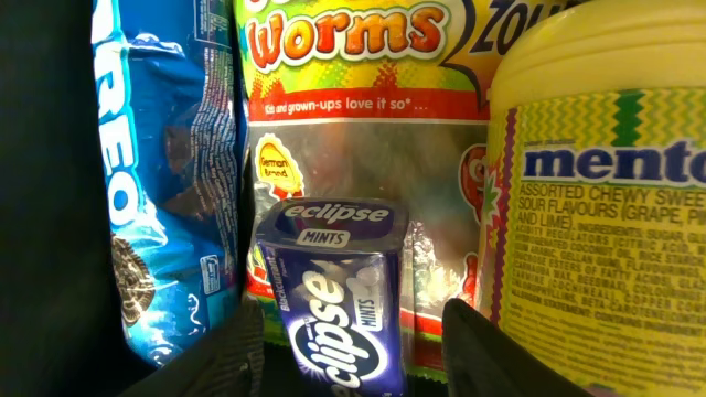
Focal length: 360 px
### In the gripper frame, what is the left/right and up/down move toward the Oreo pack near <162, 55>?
Left 58 millimetres, up 65 millimetres

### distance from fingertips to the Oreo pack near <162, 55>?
Roughly 99 millimetres

